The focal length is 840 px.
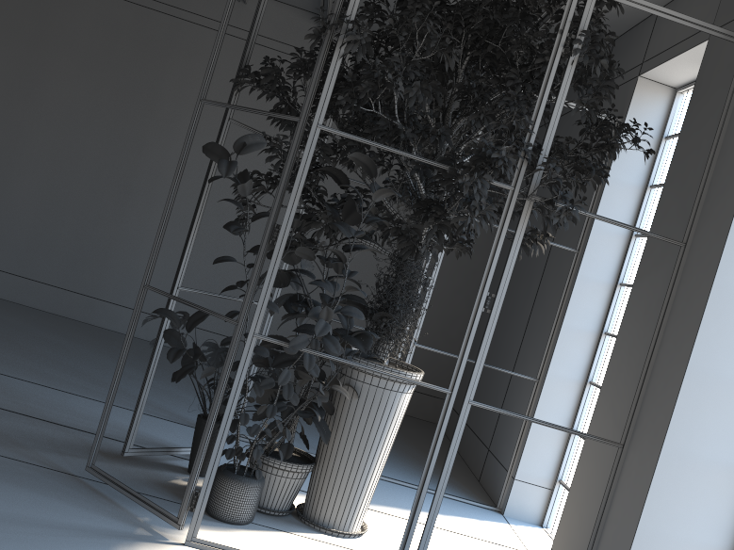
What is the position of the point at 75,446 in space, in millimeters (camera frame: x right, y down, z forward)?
(-1843, 1091, 5358)

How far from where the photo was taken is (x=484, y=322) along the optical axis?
9507 millimetres

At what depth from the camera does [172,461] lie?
5.66 meters

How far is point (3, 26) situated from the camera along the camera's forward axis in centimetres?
982

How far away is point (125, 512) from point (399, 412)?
168cm

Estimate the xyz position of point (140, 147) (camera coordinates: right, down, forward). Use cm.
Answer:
(-266, -151, 996)

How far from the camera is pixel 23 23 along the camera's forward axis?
9833mm

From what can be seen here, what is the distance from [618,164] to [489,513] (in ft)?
9.95

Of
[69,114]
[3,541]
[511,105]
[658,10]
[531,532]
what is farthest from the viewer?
[69,114]

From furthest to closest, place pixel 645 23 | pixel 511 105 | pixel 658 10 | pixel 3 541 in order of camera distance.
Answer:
pixel 645 23 > pixel 511 105 > pixel 658 10 > pixel 3 541

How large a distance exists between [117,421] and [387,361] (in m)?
2.25

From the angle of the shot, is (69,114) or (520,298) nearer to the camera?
(520,298)

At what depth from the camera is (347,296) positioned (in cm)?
525

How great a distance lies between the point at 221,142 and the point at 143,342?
17.0ft

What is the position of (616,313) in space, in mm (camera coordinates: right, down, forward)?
(2019, 309, 6687)

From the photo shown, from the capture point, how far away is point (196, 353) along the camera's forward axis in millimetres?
4602

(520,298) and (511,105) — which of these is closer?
(511,105)

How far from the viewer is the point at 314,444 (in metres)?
7.34

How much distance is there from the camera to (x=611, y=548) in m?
4.28

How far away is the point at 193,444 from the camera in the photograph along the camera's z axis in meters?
5.48

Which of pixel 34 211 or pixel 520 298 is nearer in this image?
pixel 520 298

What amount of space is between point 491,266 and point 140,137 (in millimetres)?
6699

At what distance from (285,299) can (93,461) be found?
1509 mm
